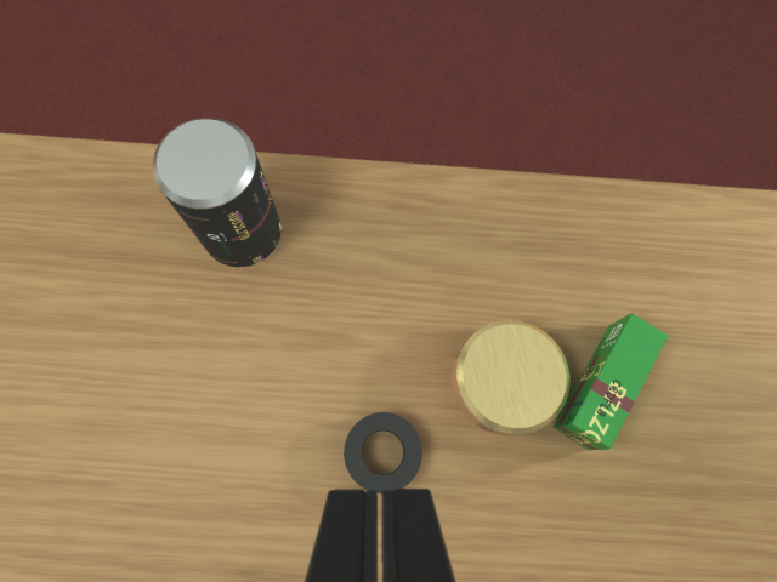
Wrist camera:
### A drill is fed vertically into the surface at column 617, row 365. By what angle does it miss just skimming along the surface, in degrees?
90°

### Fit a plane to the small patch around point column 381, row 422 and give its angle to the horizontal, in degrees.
0°

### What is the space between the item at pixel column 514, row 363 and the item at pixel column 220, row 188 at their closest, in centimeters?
17.3 centimetres

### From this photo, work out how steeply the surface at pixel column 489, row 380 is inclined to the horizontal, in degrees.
0°

